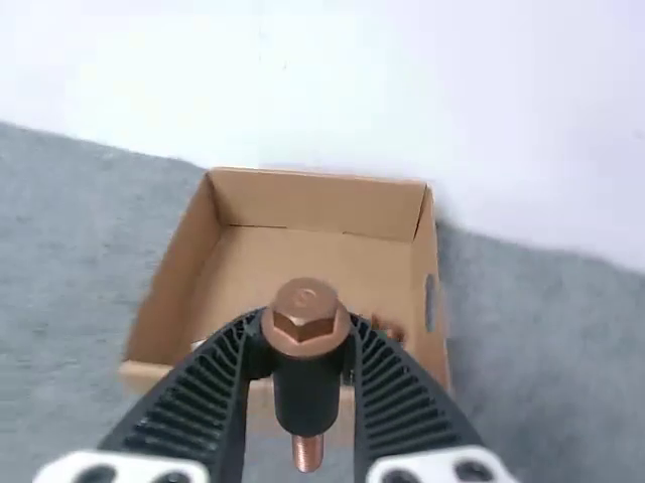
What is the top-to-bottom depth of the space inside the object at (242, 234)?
0.062 m

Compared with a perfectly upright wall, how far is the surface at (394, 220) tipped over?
4 degrees

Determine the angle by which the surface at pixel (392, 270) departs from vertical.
89 degrees

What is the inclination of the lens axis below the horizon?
47 degrees

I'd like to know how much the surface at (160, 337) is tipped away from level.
86 degrees

